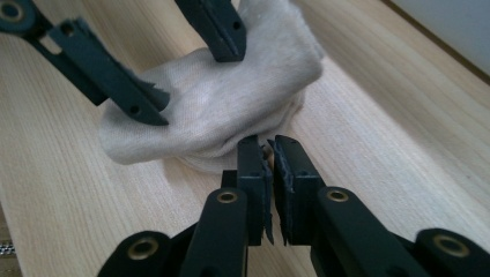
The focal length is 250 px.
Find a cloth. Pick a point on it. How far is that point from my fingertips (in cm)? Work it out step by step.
Where the fingertips would meet: at (264, 153), depth: about 11.2 cm
Cloth: at (237, 99), depth: about 7.9 cm
Forward = object depth - fingertip depth = 7.9 - 11.2 = -3.3 cm
Right of the fingertips: about -1.1 cm
Down from the fingertips: about -1.9 cm
Distance = sqrt(forward^2 + right^2 + down^2) = sqrt((-3.3)^2 + (-1.1)^2 + (-1.9)^2) = 4.0 cm
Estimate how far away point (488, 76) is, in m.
0.114
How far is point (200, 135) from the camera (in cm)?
8.1
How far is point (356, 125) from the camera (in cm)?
11.6
